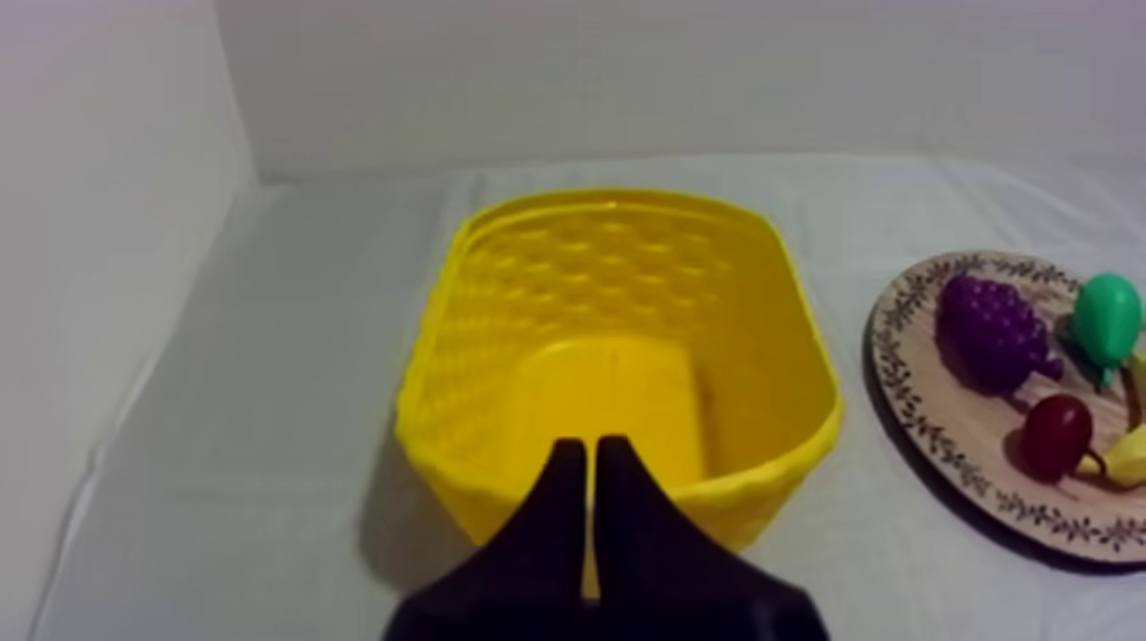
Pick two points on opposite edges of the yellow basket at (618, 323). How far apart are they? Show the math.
True size ~ 19.3 cm
Edges: (409, 363), (832, 374)
Apparent size = sqrt((832 - 409)**2 + (374 - 363)**2) = 423 px
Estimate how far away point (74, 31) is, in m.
0.34
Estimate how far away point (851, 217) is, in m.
0.59
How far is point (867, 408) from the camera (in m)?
0.41
